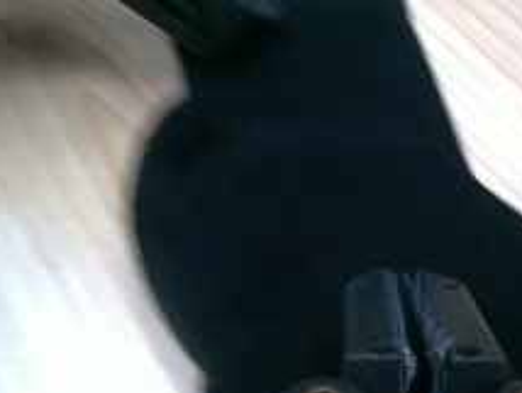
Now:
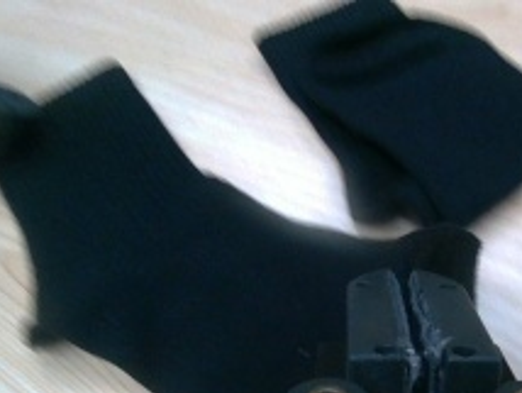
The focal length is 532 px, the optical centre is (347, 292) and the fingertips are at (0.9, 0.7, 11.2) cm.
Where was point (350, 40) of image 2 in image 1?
out of view
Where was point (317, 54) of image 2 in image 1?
out of view
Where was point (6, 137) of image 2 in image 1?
[222, 37]
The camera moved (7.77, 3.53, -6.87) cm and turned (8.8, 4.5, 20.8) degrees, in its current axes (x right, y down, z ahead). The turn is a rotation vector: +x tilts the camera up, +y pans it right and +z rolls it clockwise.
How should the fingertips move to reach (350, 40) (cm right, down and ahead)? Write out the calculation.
Match in image 1: out of view, so can't triangulate
Depth ~ 24.0 cm
Right of the camera = (x - centre x) * depth / focal length = (350 - 347) * 24.0 / 532 = 0.1 cm
Down from the camera = (y - centre y) * depth / focal length = (40 - 292) * 24.0 / 532 = -11.4 cm
Offset = (right, down, depth) - fingertips = (0.1, -11.4, 24.0) - (0.9, 0.7, 11.2) = (-0.8, -12.1, 12.8) cm
Between the fingers? no
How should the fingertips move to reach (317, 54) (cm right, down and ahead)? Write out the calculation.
Match in image 1: out of view, so can't triangulate
Depth ~ 24.4 cm
Right of the camera = (x - centre x) * depth / focal length = (317 - 347) * 24.4 / 532 = -1.4 cm
Down from the camera = (y - centre y) * depth / focal length = (54 - 292) * 24.4 / 532 = -10.9 cm
Offset = (right, down, depth) - fingertips = (-1.4, -10.9, 24.4) - (0.9, 0.7, 11.2) = (-2.3, -11.6, 13.2) cm
Between the fingers? no
